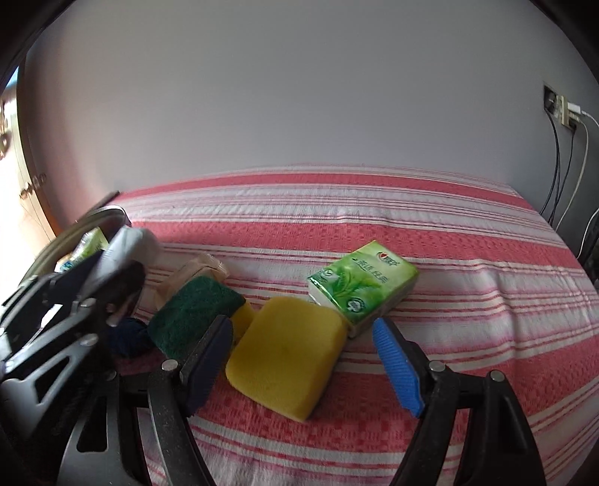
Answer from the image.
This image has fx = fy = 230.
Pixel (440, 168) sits 389 mm from the camera.
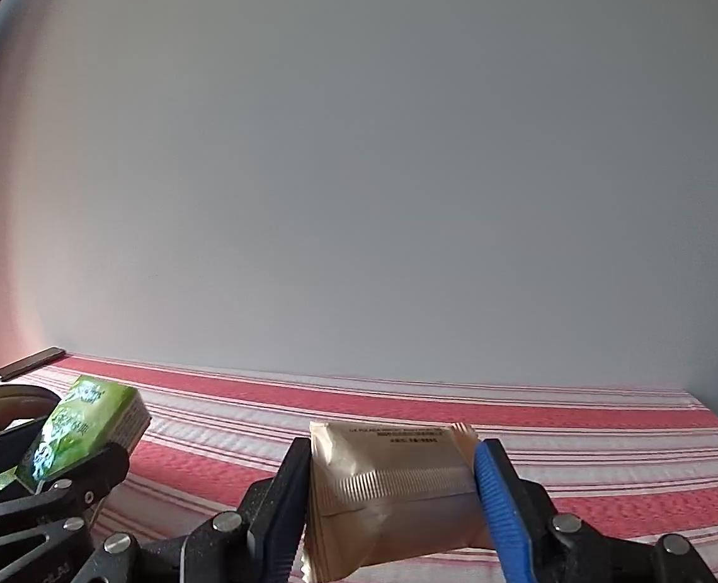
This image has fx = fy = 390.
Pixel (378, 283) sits 463 mm from the camera.
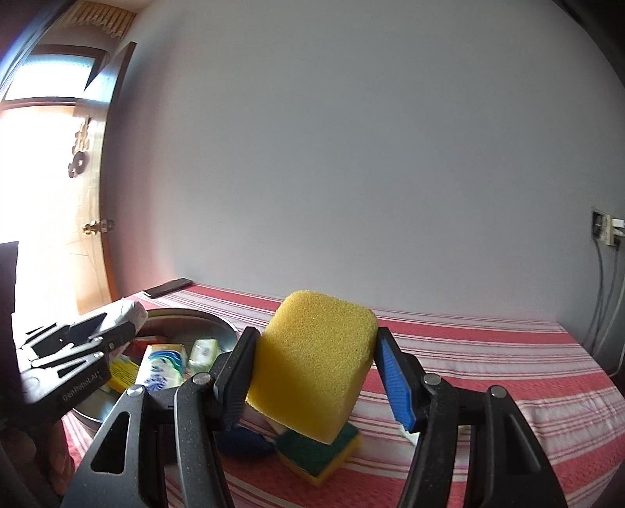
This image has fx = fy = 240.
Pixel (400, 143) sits 420 mm from the camera.
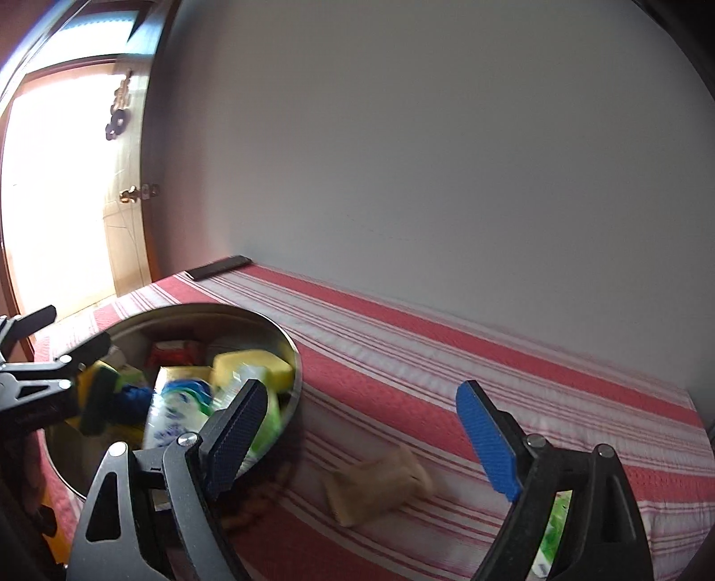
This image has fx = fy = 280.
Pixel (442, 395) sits 276 mm from the camera.
